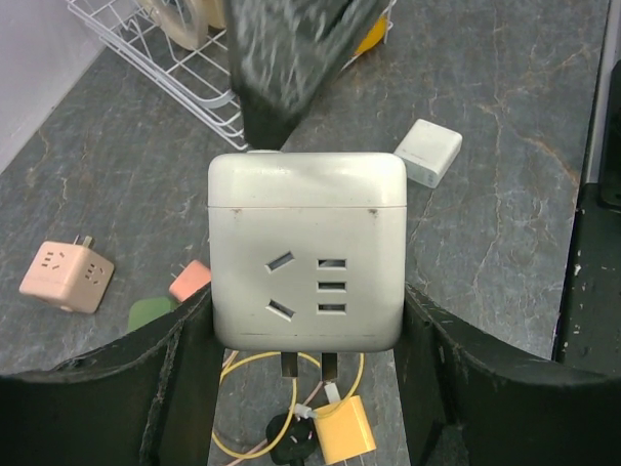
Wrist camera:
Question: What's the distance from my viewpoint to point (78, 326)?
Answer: approximately 0.429 m

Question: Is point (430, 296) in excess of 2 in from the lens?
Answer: yes

